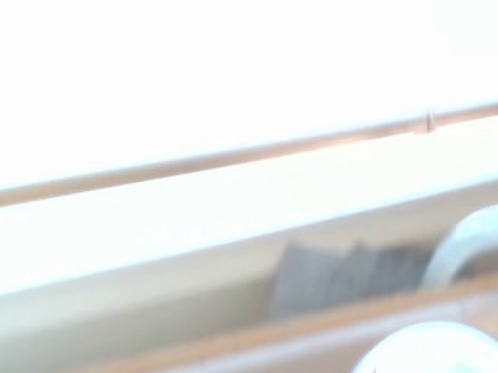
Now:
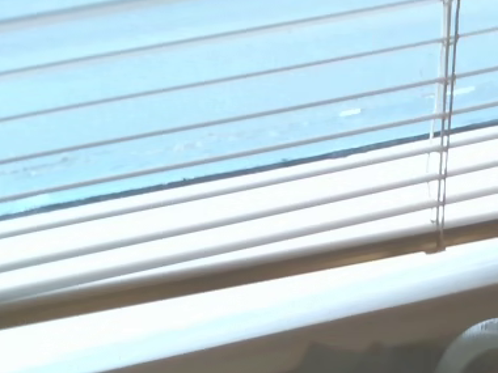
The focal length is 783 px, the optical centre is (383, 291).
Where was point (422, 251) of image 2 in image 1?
[411, 132]
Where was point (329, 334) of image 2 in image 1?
[308, 231]
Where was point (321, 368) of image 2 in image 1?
[300, 269]
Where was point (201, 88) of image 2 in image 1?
out of view
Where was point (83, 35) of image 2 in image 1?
out of view
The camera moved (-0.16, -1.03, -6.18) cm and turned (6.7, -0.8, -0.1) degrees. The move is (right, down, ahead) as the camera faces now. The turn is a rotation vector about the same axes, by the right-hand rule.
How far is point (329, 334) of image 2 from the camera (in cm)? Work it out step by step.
Same point in image 1: (308, 231)
Lens distortion: small
Corrected for the turn = (308, 231) rotated by (-6.7, 0.8, 0.1) degrees = (319, 323)
Shift in y = 323 − 334 = -11 px
Pixels from centre = 323 − 291 = 32 px
Depth = (focal length × move down − pixels from centre × move ahead) ÷ shift = (783 × (-1.03) − 32 × (-6.18)) ÷ (-11) = (-806.49 − (-197.76)) ÷ (-11) = -608.73 ÷ (-11) = 55.3 cm
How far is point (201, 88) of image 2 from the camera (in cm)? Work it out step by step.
Same point in image 1: out of view, so can't triangulate
Estimated depth ≈ 52.5 cm
